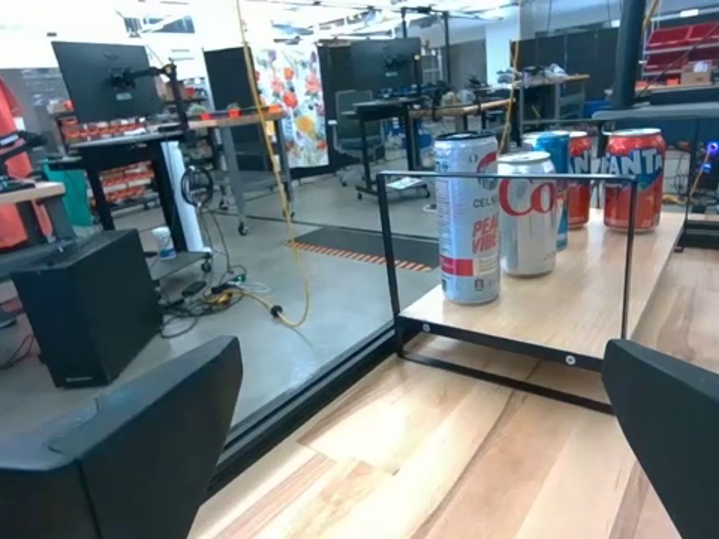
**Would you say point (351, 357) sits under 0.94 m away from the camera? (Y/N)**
Y

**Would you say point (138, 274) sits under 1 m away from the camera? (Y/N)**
N

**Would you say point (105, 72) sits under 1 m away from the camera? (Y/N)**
N

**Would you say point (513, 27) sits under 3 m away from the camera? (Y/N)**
N

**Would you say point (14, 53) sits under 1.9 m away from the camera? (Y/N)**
N

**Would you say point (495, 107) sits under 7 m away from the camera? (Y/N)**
Y

